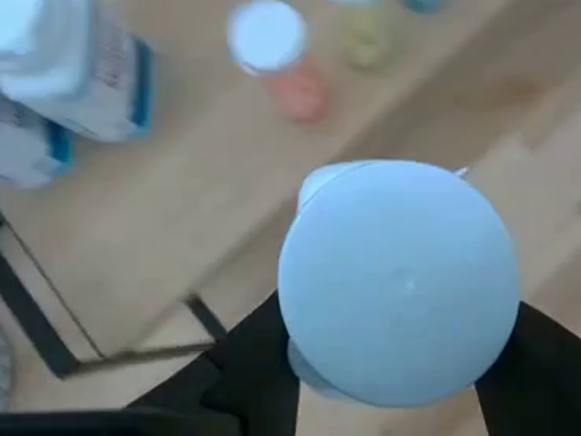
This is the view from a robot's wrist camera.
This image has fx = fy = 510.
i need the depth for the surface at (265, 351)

7.6 centimeters

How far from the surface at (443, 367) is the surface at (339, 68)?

19.0 centimeters

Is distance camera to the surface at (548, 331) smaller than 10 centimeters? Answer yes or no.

Yes

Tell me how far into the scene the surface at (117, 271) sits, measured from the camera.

25.0 centimeters

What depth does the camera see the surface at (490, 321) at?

7.5 centimeters

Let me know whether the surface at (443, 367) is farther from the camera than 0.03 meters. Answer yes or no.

Yes

